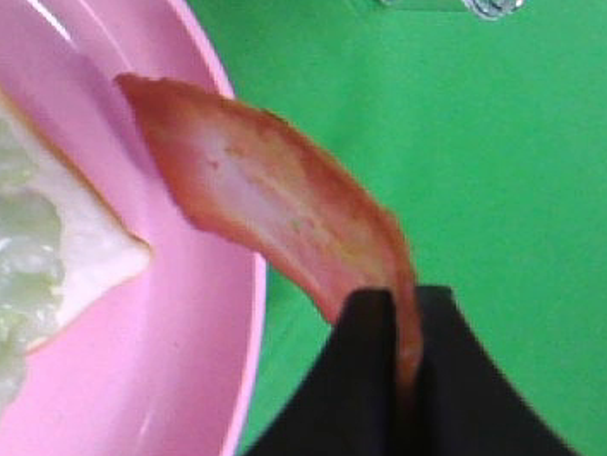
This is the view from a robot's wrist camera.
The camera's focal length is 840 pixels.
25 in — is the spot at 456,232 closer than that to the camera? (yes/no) yes
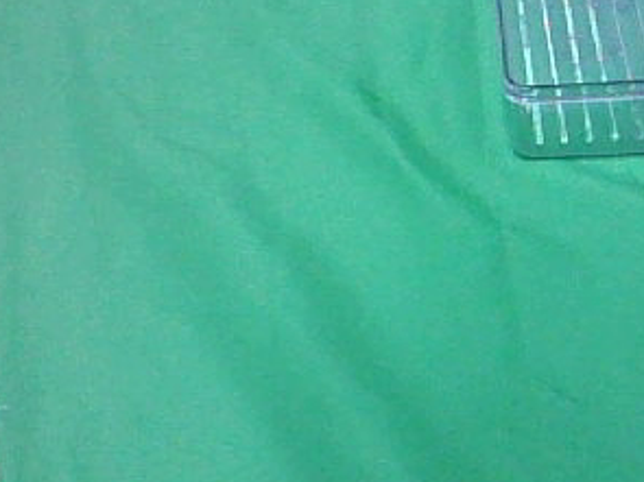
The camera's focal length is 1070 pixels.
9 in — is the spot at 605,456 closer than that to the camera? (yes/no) no
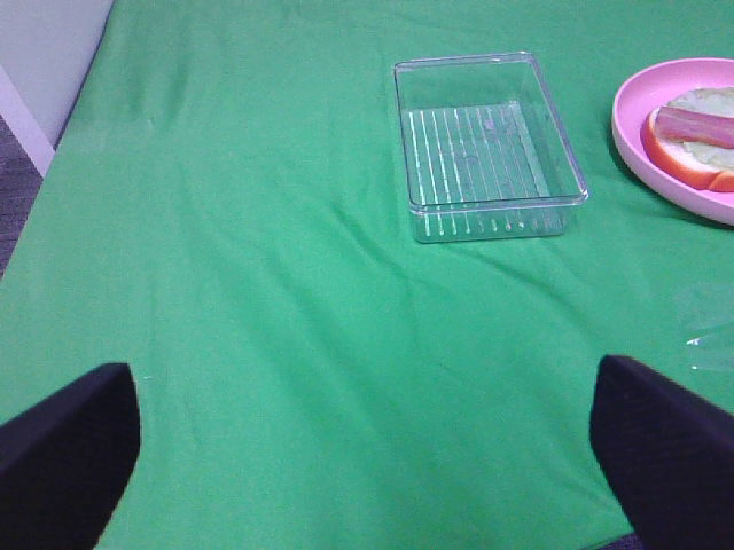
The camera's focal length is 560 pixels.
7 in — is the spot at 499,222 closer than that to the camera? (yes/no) no
